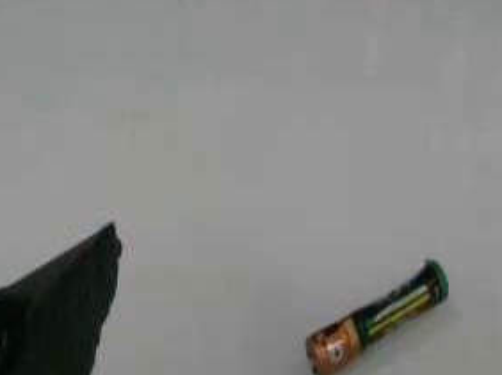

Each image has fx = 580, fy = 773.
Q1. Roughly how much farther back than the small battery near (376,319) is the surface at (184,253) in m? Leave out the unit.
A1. 0.035

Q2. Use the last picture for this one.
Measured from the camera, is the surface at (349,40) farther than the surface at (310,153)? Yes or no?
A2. yes

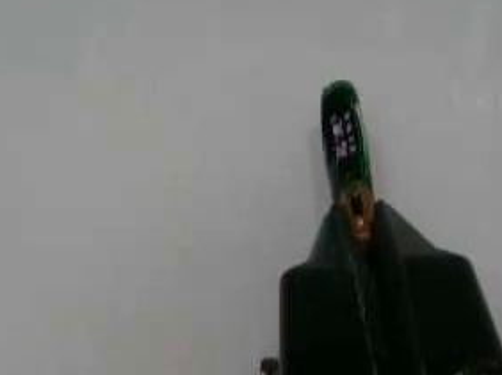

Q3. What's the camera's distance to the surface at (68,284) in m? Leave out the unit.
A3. 0.142

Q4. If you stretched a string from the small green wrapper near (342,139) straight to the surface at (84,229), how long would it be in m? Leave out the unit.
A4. 0.068

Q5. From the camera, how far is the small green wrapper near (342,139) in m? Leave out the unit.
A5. 0.146

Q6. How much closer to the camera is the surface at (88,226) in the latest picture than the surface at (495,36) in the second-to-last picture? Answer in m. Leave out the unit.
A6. 0.071

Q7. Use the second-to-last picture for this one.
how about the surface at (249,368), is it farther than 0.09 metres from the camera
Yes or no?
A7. yes

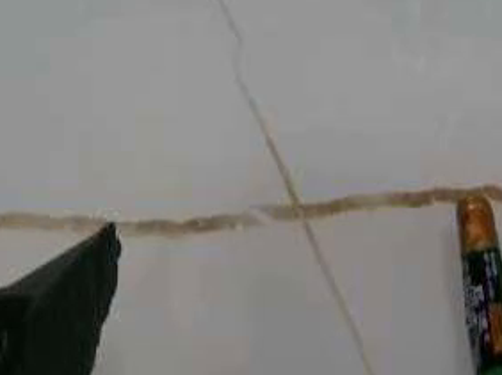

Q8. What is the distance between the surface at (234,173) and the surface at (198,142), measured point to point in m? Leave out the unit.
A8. 0.017

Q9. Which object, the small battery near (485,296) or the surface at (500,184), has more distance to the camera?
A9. surface at (500,184)

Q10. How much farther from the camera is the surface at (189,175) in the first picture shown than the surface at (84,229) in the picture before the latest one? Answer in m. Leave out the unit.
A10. 0.051

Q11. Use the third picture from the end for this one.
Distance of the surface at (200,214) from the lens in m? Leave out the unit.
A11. 0.191

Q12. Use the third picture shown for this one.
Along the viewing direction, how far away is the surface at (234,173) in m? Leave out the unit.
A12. 0.190

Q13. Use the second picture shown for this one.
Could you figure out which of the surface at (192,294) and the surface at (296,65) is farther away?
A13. surface at (296,65)

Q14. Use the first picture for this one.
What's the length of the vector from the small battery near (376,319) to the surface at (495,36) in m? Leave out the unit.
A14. 0.122

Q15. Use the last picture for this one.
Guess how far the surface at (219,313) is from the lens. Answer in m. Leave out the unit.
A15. 0.162

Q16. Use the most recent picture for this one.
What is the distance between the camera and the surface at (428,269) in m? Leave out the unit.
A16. 0.159

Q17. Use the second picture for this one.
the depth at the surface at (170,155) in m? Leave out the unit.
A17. 0.163

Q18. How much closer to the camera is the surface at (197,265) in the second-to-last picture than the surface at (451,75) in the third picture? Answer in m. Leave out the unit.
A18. 0.060

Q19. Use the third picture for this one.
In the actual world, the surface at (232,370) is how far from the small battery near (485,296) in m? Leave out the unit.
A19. 0.068

